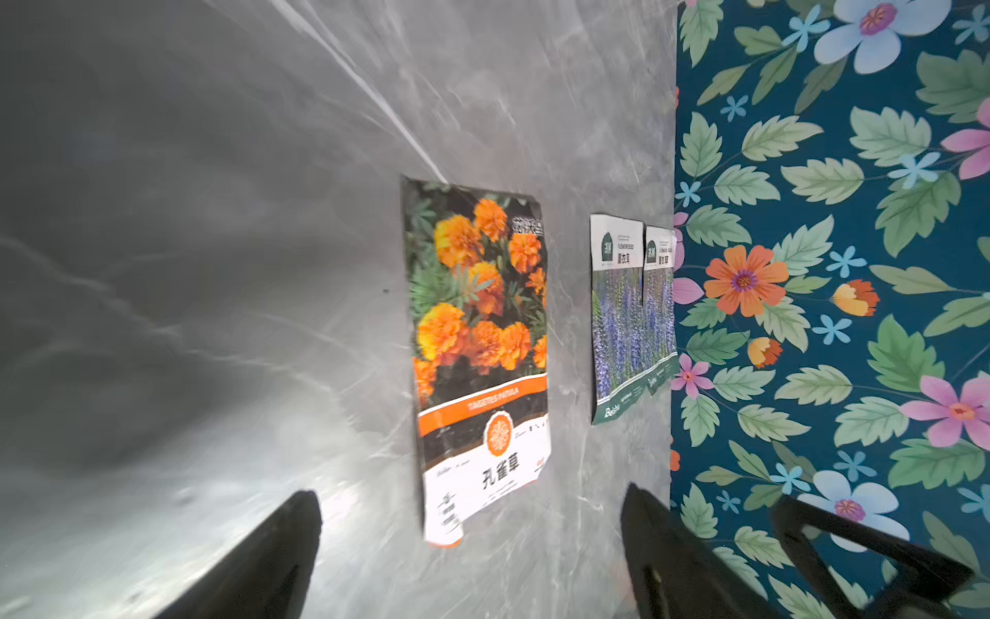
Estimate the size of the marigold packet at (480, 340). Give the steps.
Physical size: about 17.6 cm
Edge pixels: (471, 188), (491, 502)
Size in the image = sqrt((491 - 471)^2 + (502 - 188)^2) = 315 px
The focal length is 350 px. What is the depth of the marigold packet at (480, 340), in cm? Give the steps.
Distance = focal length * physical size / size in the image = 350 * 17.6 / 315 = 19.6 cm
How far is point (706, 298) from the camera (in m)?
0.49
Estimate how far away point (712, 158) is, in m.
0.46
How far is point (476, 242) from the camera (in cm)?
19.5
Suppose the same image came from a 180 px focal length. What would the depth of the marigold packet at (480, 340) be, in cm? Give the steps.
Distance = focal length * physical size / size in the image = 180 * 17.6 / 315 = 10.1 cm
